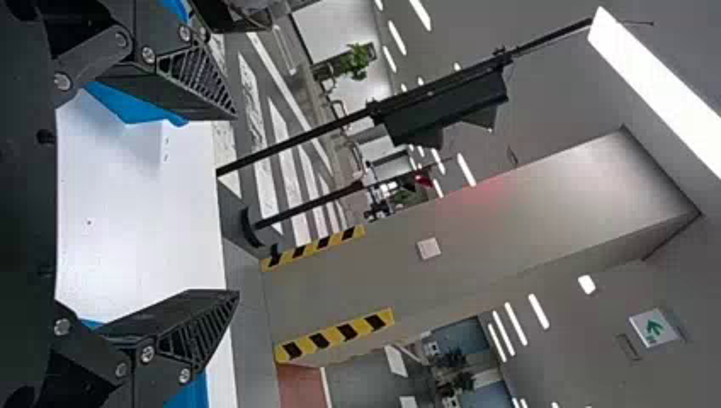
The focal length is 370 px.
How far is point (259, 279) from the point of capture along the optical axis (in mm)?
2566

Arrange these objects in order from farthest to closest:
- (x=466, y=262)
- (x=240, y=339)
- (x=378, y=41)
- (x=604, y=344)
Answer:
(x=378, y=41) → (x=604, y=344) → (x=466, y=262) → (x=240, y=339)

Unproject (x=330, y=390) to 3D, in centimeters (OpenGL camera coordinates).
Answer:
(-30.3, -160.7, -313.9)

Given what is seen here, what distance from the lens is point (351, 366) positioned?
4038 mm

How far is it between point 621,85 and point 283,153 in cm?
338.8

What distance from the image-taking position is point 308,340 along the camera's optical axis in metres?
2.35

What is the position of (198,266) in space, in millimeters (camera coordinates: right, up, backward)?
(-252, -96, -550)

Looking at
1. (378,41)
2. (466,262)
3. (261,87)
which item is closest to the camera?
(466,262)

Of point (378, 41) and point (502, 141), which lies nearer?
point (502, 141)

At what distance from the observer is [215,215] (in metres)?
0.66

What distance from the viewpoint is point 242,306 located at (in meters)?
2.20

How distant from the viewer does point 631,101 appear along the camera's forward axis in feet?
7.70

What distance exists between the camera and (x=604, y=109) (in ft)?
8.63

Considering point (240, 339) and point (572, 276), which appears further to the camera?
point (572, 276)

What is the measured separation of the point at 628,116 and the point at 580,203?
69.8cm

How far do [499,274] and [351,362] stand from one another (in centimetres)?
247.6

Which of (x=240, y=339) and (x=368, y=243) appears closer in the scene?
(x=240, y=339)

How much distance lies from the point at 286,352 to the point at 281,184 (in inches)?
78.89

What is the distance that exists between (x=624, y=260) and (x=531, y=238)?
0.97 meters

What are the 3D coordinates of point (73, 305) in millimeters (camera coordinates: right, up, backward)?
(-267, -94, -335)

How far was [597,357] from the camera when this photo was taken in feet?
14.11

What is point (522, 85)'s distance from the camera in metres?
3.77

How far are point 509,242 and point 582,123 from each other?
139.5 centimetres
